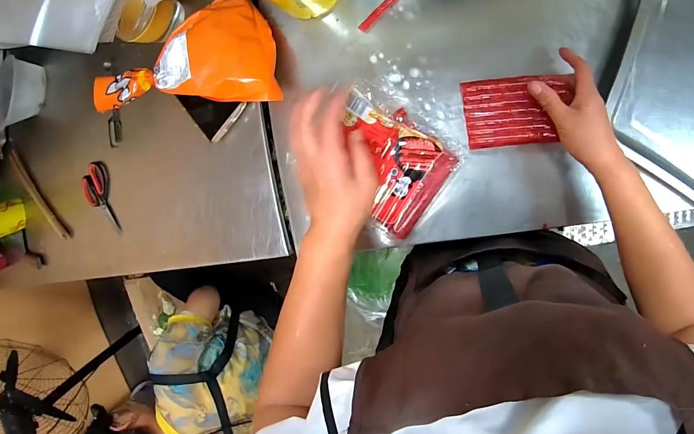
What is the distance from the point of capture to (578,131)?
11.82 inches

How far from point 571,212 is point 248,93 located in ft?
1.629

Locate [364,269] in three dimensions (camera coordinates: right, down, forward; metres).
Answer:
(0.049, 0.149, 1.026)

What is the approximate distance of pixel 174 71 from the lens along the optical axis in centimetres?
42.7

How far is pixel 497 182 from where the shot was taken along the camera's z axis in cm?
41.0

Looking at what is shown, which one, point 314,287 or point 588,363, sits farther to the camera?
point 314,287

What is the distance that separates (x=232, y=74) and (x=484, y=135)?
1.016ft

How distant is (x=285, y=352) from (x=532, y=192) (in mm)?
345

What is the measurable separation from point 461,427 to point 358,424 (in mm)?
66

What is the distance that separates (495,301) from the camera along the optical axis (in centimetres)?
31.3

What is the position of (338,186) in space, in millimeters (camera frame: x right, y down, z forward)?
(-8, -29, 344)

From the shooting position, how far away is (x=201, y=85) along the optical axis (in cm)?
41.6

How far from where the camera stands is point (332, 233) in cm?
35.5

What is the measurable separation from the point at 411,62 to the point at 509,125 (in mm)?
143

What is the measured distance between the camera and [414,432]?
19.3cm

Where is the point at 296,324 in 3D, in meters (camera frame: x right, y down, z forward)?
(-0.054, 0.108, 0.357)

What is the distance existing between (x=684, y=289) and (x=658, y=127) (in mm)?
241

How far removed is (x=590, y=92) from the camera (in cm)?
29.7

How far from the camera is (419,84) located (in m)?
0.416
